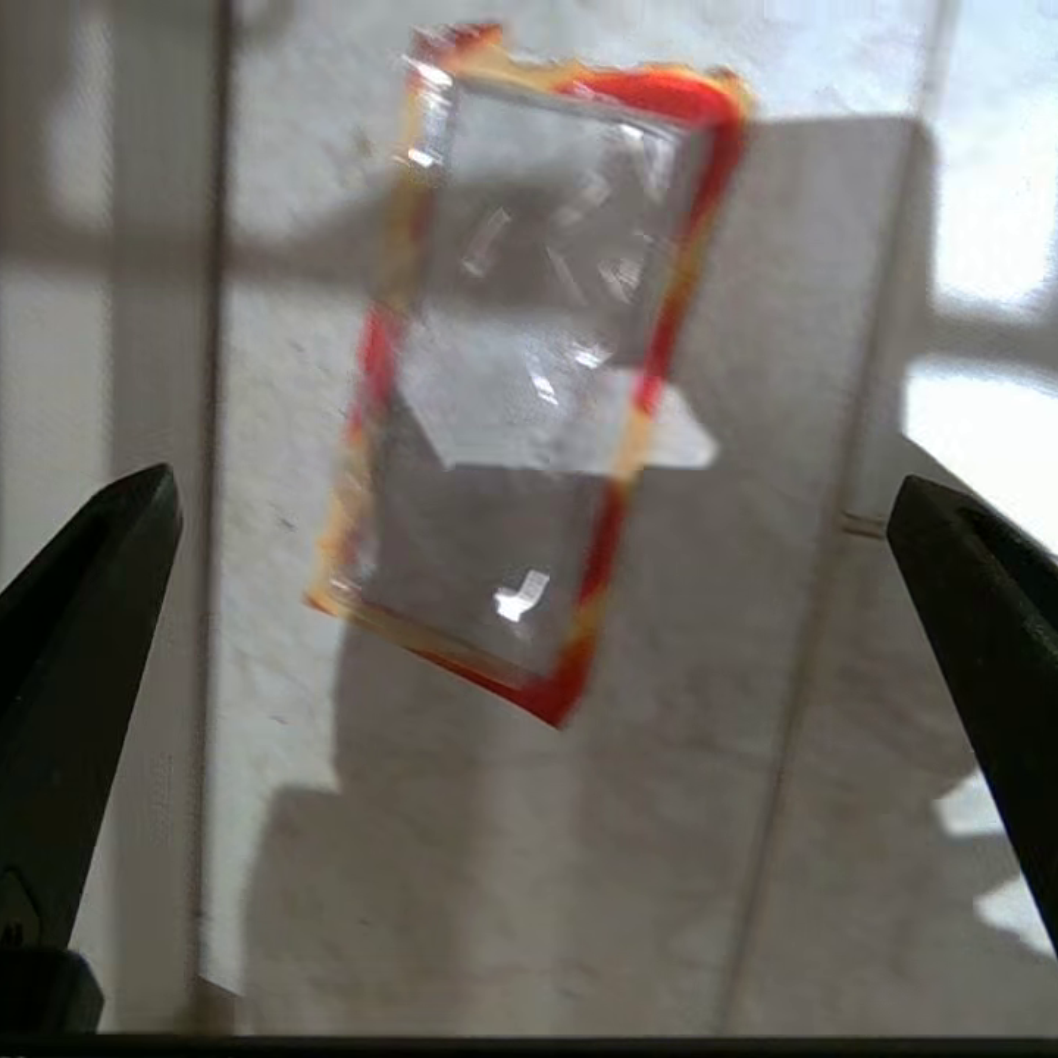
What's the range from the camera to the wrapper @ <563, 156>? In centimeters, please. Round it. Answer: 19 centimeters or so.
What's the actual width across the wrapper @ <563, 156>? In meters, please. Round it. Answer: 0.07 meters wide.
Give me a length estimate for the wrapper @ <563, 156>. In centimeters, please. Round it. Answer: About 13 centimeters, I think.
